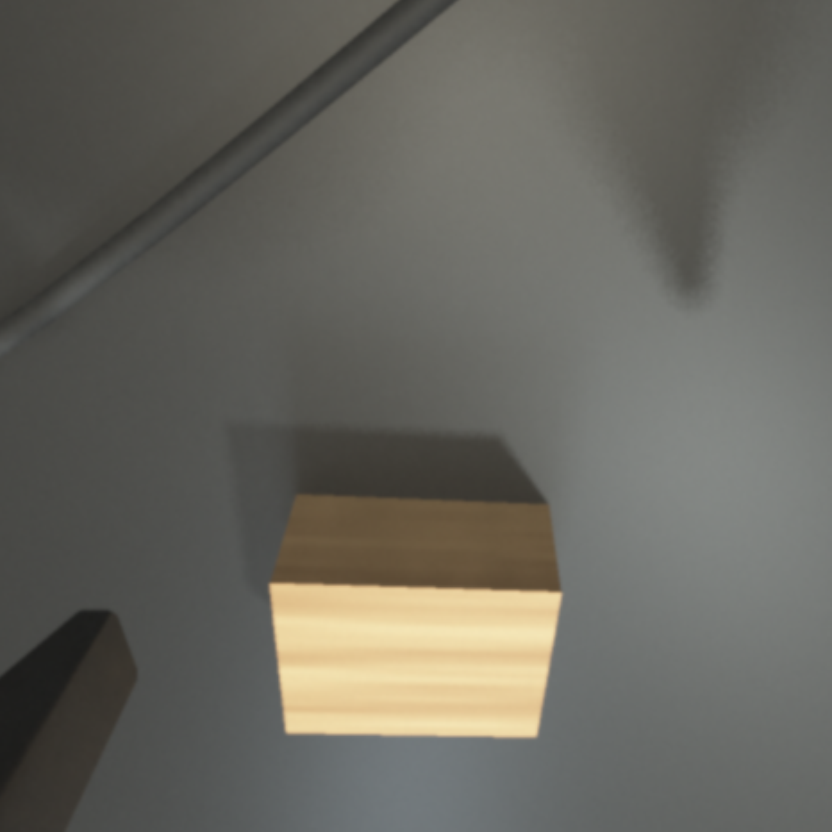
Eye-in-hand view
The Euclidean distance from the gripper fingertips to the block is 3 centimeters.
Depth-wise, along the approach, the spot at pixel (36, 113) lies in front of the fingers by 4 centimeters.
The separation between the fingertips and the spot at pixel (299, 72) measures 8 centimeters.
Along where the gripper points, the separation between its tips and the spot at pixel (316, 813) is 4 centimeters.
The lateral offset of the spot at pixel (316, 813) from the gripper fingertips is 5 centimeters left.
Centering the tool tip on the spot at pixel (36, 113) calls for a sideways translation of 6 centimeters left.
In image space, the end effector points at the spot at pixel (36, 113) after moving up.
